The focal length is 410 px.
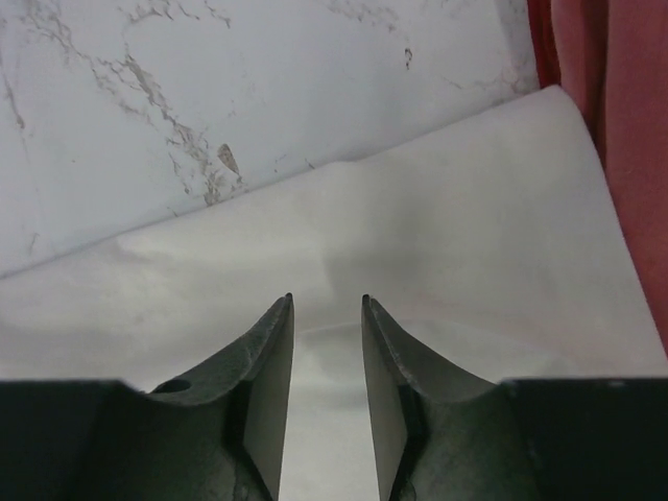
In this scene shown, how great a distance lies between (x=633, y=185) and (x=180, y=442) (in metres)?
0.14

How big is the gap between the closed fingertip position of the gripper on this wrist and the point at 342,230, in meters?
0.05

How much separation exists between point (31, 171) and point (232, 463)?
0.748 feet

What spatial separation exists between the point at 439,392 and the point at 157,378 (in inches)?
7.41

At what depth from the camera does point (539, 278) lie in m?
0.16

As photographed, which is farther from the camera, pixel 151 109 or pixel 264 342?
pixel 151 109

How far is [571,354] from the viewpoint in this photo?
5.92 inches

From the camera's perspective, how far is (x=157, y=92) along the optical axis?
19.9 cm

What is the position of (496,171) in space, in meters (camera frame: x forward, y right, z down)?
(0.168, 0.068, -0.033)

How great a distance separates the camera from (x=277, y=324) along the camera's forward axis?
0.12 m

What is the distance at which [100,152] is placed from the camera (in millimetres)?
208

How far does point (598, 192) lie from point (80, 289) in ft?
0.80

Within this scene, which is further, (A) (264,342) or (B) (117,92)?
(B) (117,92)

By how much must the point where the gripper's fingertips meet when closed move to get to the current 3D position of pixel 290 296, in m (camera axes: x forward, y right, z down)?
(0.013, -0.014, -0.003)

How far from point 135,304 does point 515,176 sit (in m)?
0.19

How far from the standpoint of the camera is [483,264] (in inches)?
6.80

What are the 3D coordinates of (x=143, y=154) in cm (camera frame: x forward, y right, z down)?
(20.3, -9.5, -4.8)

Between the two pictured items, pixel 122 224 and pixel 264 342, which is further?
pixel 122 224

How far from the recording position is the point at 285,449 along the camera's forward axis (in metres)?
0.20

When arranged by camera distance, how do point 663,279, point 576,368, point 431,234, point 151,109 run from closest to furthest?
point 663,279 < point 576,368 < point 431,234 < point 151,109

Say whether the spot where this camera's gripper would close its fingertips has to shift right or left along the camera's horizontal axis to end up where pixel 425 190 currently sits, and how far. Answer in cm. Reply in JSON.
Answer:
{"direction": "right", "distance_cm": 4.2}

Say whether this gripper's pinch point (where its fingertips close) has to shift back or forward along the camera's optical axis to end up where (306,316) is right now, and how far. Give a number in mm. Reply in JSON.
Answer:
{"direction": "forward", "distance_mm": 45}

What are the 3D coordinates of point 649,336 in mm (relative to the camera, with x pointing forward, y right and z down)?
(131, 103, 28)

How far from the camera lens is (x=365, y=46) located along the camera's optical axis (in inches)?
6.96

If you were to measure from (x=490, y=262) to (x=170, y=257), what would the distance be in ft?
0.50

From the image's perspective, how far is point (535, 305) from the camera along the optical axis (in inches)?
6.31

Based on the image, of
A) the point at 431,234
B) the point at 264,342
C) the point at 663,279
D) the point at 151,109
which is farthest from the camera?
the point at 151,109
